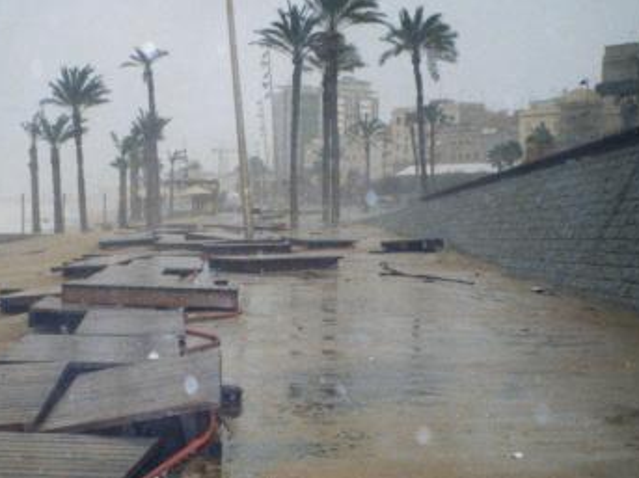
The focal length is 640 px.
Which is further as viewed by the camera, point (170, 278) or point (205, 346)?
point (170, 278)

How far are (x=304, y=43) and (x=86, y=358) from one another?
39328 millimetres

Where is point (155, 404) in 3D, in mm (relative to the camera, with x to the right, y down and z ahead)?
(-1297, 1307, 4796)

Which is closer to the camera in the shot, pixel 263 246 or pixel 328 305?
pixel 328 305

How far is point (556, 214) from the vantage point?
16143 millimetres

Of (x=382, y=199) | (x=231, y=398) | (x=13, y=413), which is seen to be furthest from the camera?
(x=382, y=199)

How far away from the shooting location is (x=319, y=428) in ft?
18.3

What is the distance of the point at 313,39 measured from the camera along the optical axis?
1686 inches

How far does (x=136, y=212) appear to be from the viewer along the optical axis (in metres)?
77.0

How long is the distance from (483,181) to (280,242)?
277 inches

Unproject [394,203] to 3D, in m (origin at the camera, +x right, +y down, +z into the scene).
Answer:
(7.67, -3.78, 73.83)

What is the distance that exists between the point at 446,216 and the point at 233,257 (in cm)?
1019

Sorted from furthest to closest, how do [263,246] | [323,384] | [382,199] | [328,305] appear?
[382,199], [263,246], [328,305], [323,384]

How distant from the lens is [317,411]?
604cm

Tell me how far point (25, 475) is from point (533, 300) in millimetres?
11219

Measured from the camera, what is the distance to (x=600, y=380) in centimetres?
748

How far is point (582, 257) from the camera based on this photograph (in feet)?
46.0

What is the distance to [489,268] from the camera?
61.7 ft

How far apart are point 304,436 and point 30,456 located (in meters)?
2.26

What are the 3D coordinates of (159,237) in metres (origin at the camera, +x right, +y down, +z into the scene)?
(-6.11, -0.07, 23.38)

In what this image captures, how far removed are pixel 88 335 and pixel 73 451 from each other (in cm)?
375

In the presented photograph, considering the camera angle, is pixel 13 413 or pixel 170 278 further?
pixel 170 278

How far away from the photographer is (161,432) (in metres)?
4.98
